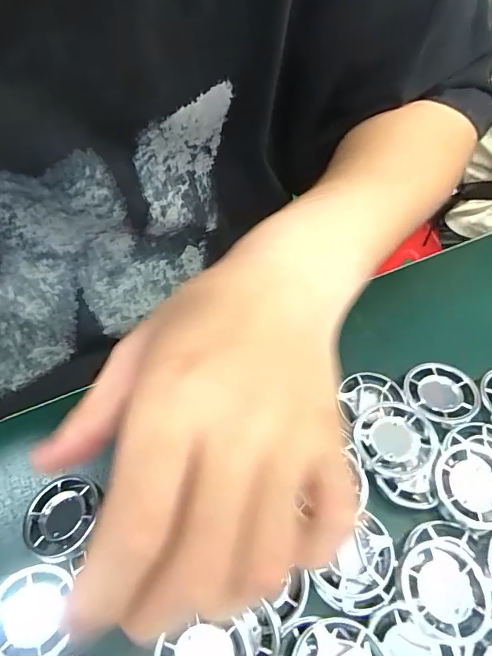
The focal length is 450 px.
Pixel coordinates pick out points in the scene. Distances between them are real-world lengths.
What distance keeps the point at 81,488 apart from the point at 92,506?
0.035 feet

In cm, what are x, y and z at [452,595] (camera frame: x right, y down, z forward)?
(8.7, 11.4, 18.9)

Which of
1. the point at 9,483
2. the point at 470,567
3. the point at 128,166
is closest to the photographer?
the point at 470,567

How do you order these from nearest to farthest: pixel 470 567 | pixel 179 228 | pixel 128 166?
pixel 470 567 < pixel 128 166 < pixel 179 228

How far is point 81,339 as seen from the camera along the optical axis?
11.99 inches

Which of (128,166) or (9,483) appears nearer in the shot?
(9,483)

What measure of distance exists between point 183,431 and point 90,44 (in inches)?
6.67

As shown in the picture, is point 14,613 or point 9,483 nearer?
point 14,613

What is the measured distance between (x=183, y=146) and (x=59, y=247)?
98mm

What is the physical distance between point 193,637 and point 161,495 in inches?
3.71

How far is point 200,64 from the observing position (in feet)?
0.746

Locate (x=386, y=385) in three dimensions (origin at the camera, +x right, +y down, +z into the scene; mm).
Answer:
(78, 33, 256)

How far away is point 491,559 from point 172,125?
0.262 m

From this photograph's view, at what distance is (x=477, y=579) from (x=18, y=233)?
293 millimetres

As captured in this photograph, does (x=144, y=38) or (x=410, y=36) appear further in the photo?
(x=410, y=36)

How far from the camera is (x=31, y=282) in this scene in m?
0.280

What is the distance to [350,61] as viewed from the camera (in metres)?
0.261

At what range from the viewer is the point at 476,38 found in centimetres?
28.0

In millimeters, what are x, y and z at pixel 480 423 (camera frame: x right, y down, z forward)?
(126, 52, 248)

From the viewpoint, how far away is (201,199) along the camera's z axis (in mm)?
297

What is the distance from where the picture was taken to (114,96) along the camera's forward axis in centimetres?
21.9

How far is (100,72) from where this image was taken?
0.207m

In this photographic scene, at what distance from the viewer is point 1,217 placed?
249mm
